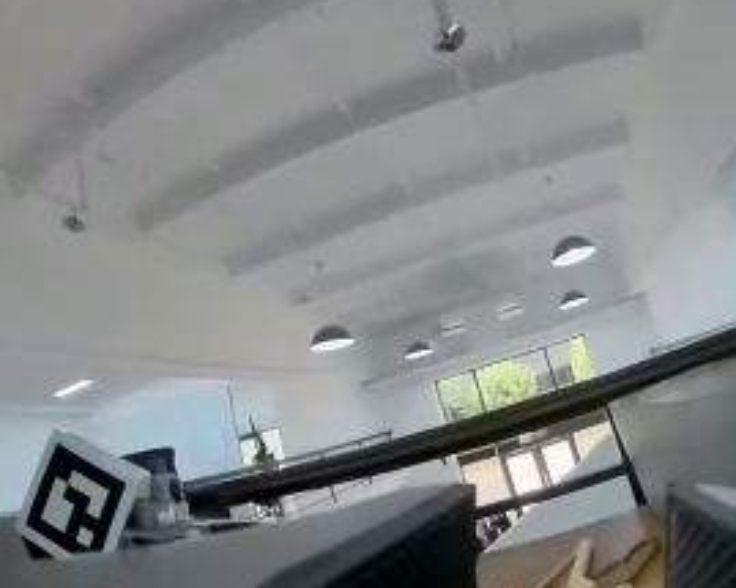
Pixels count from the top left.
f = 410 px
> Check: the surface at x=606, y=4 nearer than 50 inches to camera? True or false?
False.
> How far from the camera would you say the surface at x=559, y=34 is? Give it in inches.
112.3
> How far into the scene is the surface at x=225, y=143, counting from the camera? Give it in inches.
157.3
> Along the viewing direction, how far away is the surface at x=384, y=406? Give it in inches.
272.4
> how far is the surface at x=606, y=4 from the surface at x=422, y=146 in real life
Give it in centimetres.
230.7
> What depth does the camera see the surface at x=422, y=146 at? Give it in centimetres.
429.8
